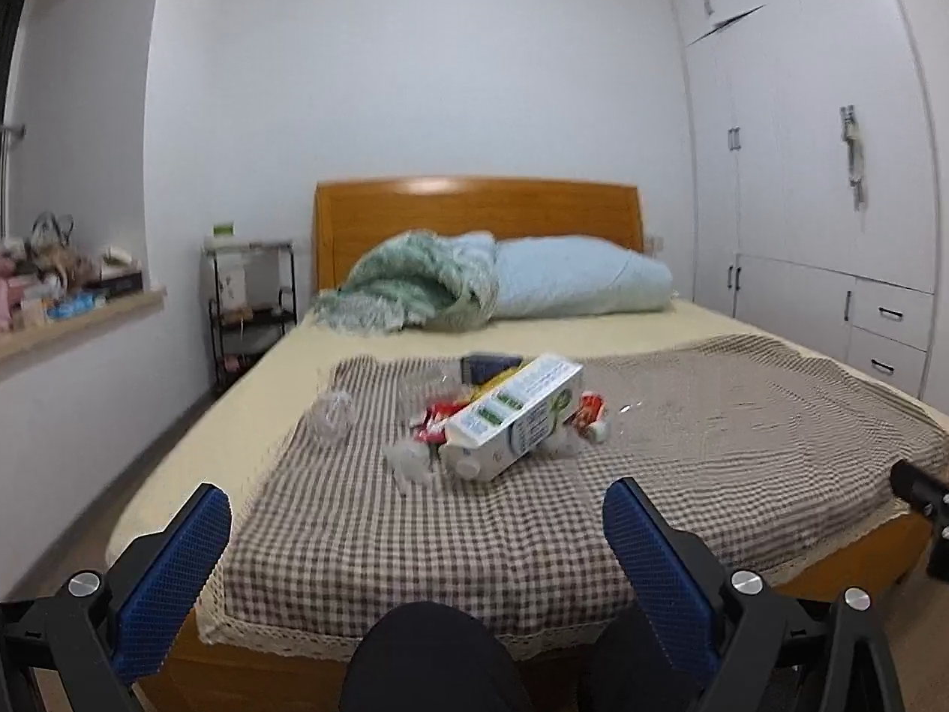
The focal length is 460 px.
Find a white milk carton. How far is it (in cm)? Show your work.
Pixel: (506, 423)
Endpoints: (494, 388), (536, 445)
Apparent span = √((536 - 494)² + (445 - 388)²) = 71 px
Real span ≈ 9.3 cm
Depth = focal length · real span / apparent span = 460 · 9.3 / 71 = 60.3 cm
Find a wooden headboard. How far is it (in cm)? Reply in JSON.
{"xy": [355, 217], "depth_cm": 213.8}
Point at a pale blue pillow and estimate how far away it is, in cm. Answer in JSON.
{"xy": [564, 274], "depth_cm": 165.6}
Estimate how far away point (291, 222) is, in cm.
215.6
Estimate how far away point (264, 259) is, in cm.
210.8
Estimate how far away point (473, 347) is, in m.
1.283
